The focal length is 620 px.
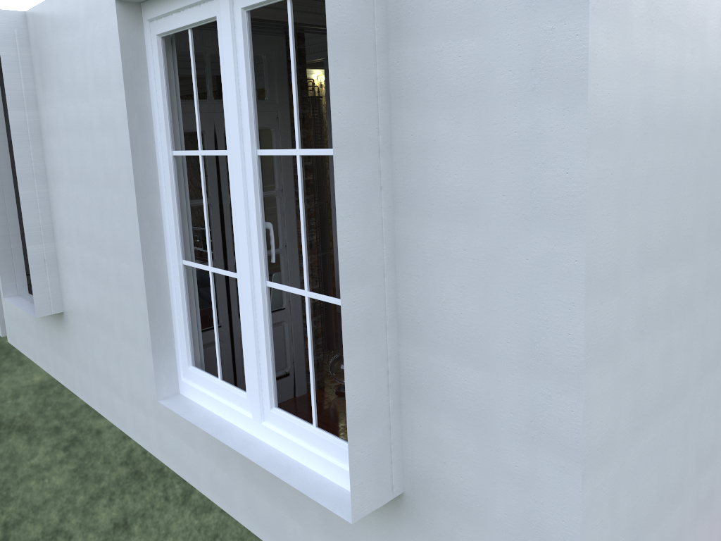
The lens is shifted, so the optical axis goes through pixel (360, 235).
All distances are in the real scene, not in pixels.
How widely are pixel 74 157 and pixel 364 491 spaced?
3263mm

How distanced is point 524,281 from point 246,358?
1458mm

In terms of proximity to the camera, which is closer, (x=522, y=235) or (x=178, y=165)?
(x=522, y=235)

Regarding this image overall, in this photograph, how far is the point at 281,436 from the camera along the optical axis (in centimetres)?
264

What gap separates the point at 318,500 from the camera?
2.30 meters

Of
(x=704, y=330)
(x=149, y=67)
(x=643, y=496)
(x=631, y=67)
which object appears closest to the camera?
(x=631, y=67)

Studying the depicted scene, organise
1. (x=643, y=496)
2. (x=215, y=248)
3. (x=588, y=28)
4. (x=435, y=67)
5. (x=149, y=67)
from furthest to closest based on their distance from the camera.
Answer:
1. (x=215, y=248)
2. (x=149, y=67)
3. (x=643, y=496)
4. (x=435, y=67)
5. (x=588, y=28)

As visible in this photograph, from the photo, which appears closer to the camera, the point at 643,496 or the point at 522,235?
the point at 522,235

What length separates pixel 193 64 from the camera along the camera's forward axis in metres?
2.80

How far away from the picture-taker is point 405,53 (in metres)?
2.01

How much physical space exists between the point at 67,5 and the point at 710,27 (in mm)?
3705

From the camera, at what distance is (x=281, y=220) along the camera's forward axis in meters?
4.59

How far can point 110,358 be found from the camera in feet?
14.4

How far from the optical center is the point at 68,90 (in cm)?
423

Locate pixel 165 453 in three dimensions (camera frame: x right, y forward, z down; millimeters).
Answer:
(-1233, 3933, 1373)

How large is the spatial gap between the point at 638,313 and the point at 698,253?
509 mm

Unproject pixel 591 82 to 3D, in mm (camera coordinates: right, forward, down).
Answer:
(589, 1593, -390)

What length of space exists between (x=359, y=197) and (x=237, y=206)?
2.58 ft

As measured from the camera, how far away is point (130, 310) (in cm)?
400

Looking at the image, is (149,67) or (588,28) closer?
(588,28)

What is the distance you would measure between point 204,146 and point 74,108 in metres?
0.93

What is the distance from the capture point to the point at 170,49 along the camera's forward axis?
122 inches

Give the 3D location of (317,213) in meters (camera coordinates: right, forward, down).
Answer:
(-0.33, 4.76, -0.17)
